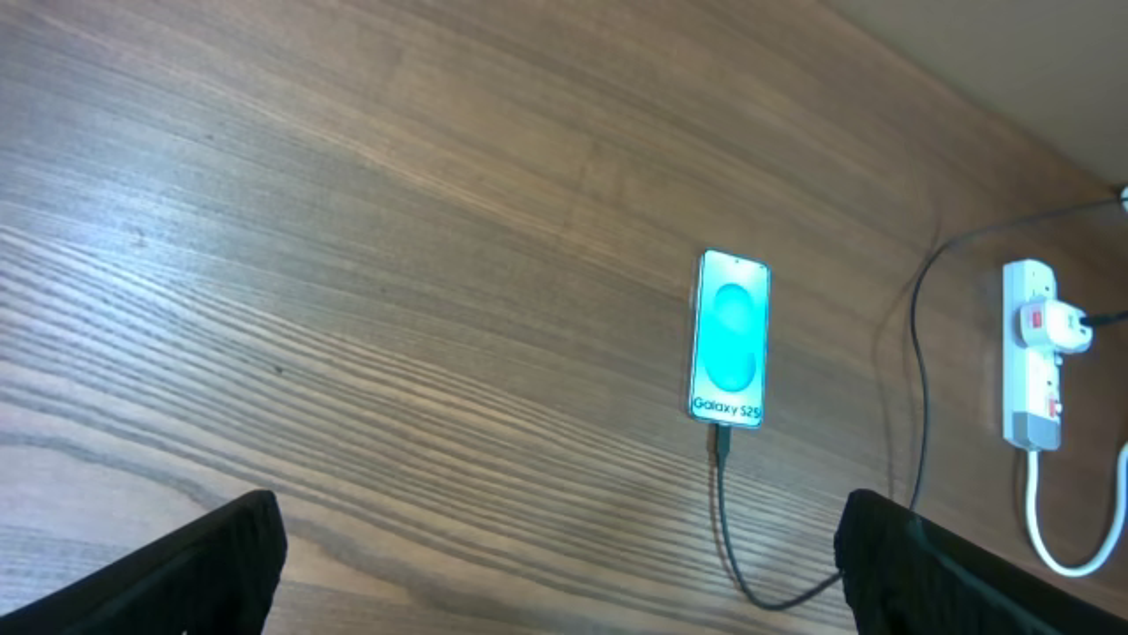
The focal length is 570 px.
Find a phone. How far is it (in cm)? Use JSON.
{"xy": [734, 279], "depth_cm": 49.4}
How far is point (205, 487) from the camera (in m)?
0.34
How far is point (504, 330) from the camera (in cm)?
41.9
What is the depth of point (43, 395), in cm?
31.6
